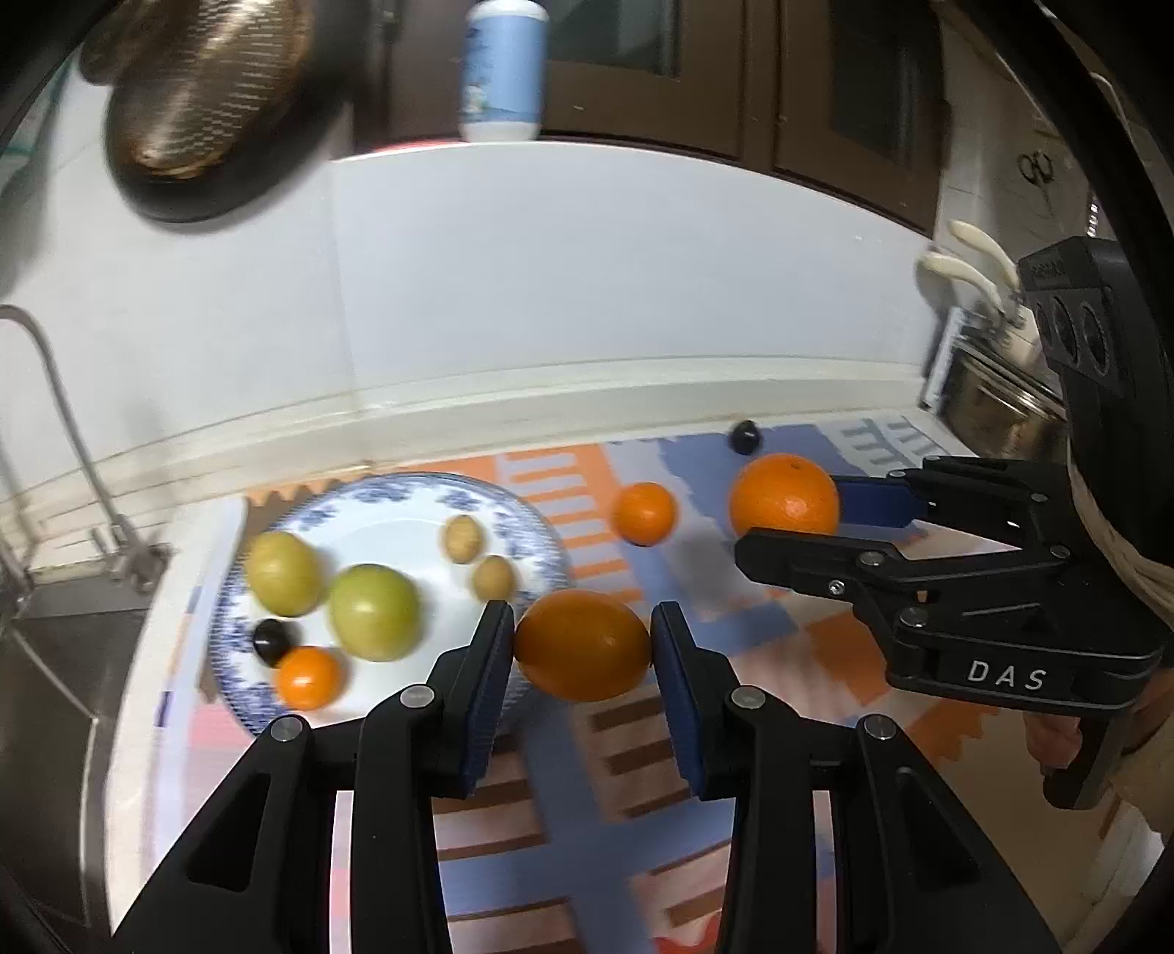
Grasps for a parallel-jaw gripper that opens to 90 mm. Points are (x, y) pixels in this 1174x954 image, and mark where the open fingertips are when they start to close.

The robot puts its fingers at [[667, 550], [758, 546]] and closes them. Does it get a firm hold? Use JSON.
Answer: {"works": false, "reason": "misses"}

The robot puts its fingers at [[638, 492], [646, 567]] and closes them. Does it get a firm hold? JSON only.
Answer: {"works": true}

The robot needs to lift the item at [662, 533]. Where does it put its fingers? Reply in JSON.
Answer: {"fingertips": [[604, 524], [681, 526]]}

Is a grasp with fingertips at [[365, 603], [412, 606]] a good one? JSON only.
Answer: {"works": false, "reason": "too_narrow"}

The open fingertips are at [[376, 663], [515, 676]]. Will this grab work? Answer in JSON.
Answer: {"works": false, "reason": "finger_hits_object"}

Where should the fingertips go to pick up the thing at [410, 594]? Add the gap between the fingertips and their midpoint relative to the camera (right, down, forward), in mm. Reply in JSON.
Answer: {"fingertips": [[322, 655], [441, 598]], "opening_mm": 70, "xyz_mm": [-99, 64, 202]}

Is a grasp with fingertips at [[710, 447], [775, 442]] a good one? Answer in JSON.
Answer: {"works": true}

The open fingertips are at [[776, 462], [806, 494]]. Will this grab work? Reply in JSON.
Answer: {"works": false, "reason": "misses"}

